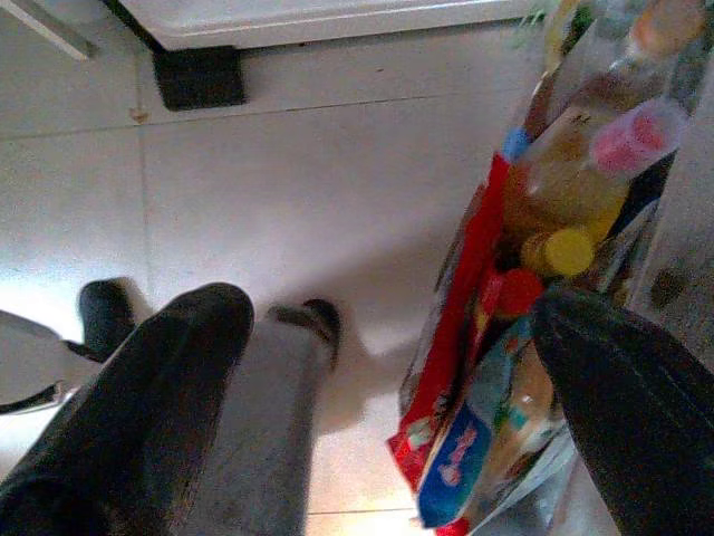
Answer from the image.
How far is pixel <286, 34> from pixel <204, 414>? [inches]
23.2
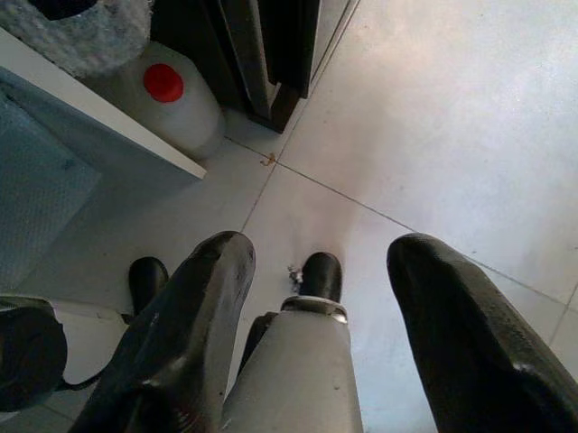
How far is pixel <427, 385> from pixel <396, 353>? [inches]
24.2
